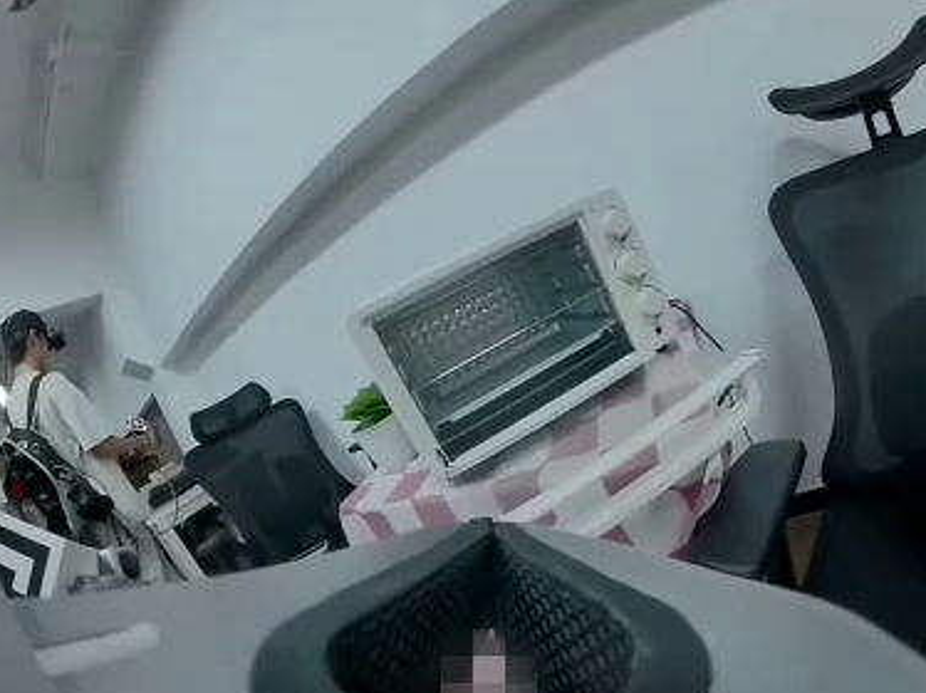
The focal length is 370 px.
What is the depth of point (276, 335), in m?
1.471
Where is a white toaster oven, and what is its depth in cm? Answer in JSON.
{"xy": [523, 330], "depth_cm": 70.5}
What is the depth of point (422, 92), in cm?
81.3
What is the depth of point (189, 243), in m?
1.367
